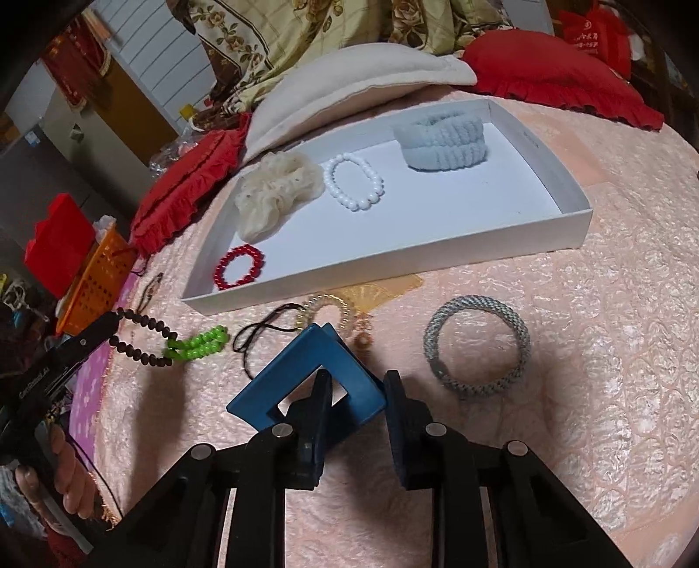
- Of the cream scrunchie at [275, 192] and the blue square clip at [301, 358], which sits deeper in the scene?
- The cream scrunchie.
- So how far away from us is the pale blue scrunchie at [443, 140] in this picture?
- 18.3 centimeters.
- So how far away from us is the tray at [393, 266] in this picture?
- 16.3 centimeters.
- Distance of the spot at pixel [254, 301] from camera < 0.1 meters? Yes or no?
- No.
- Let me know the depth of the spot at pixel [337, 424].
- 11.0 centimeters.
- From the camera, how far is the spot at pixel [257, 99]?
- 60.8 centimeters.
